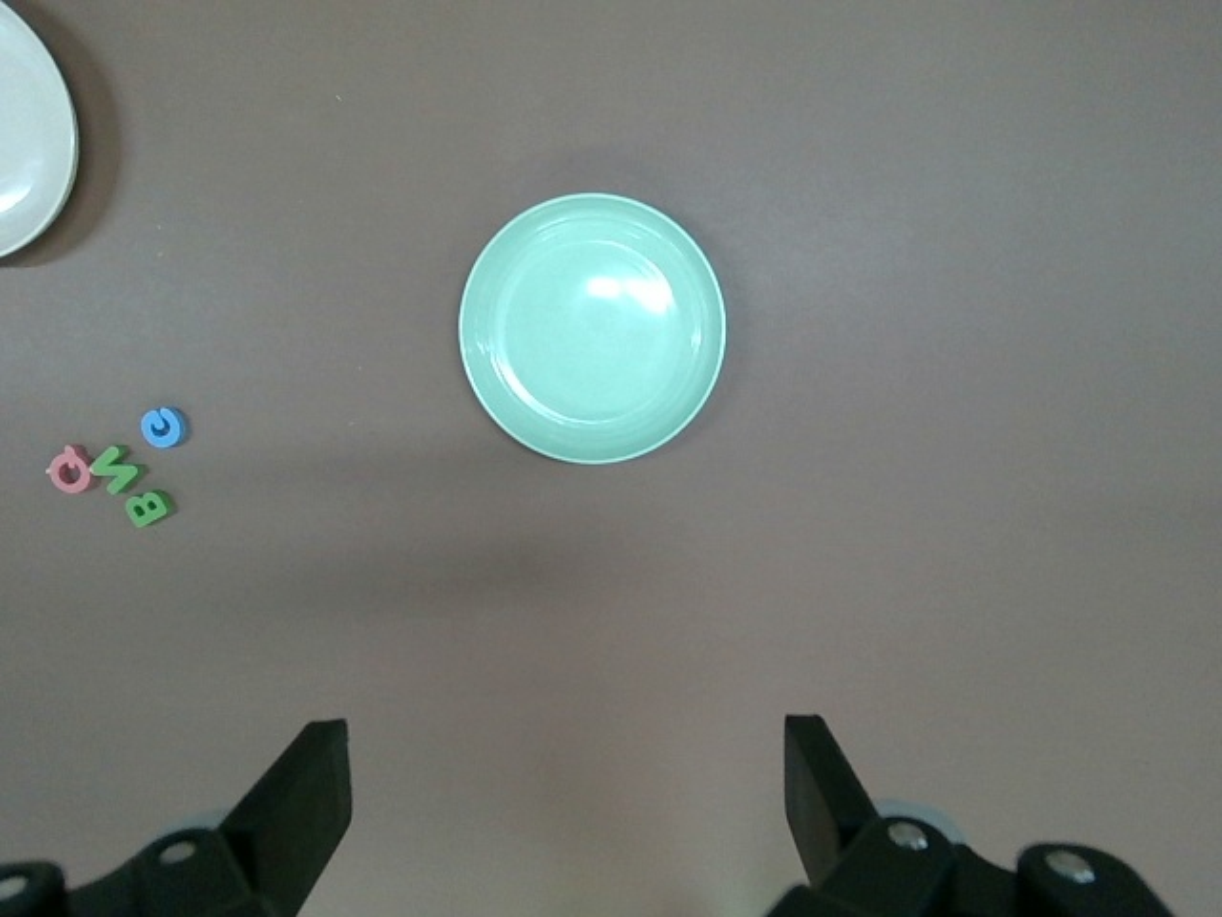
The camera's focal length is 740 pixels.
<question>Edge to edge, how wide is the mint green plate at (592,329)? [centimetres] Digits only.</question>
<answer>19.6</answer>
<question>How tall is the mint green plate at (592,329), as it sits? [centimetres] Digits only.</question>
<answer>1.8</answer>
